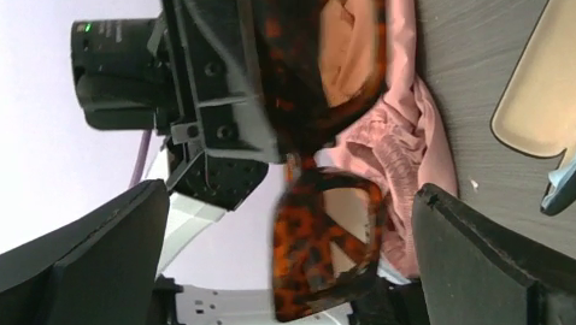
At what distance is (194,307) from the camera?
542mm

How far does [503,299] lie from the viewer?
77 millimetres

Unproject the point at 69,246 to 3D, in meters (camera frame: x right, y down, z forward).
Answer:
(-0.038, 0.014, 0.092)

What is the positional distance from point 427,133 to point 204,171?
313mm

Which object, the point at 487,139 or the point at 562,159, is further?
the point at 487,139

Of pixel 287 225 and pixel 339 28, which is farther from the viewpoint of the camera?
pixel 287 225

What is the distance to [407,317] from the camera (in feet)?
2.104

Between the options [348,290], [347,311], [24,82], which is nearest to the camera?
[348,290]

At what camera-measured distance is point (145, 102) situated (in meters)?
0.319

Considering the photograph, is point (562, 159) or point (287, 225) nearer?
point (287, 225)

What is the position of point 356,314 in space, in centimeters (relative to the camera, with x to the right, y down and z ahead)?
(7.7, 17.0, 60.0)

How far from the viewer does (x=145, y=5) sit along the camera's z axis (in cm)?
85.9

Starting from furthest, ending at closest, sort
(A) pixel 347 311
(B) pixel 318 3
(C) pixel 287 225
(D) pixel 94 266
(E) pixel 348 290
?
(A) pixel 347 311 > (E) pixel 348 290 > (C) pixel 287 225 > (B) pixel 318 3 > (D) pixel 94 266

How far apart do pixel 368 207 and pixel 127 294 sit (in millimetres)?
95

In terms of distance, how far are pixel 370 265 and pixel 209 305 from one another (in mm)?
392

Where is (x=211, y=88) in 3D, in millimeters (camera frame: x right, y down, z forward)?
(-34, -33, 232)

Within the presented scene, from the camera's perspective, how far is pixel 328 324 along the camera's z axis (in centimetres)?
58.7

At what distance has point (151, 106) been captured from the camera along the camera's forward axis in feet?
1.059

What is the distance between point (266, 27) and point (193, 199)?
10.37 inches

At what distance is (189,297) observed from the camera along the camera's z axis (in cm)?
54.6

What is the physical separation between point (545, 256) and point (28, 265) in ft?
0.272

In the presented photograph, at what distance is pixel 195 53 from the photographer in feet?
0.759

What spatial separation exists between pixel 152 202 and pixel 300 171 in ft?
0.173
